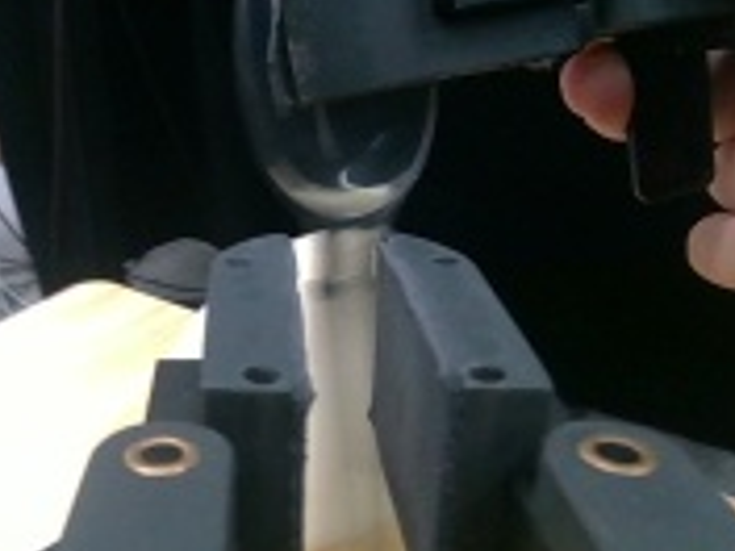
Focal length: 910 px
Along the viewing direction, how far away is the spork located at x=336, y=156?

4.3 in

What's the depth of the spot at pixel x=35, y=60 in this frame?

55.0 in

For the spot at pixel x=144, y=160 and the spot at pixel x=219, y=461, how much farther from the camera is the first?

58.9 in

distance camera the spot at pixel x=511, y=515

3.2 in

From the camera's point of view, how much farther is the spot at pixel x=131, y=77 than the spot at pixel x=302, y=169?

54.4 in

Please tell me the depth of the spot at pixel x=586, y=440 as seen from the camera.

3.0 in

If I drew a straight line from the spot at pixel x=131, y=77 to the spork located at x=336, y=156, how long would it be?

58.0 in

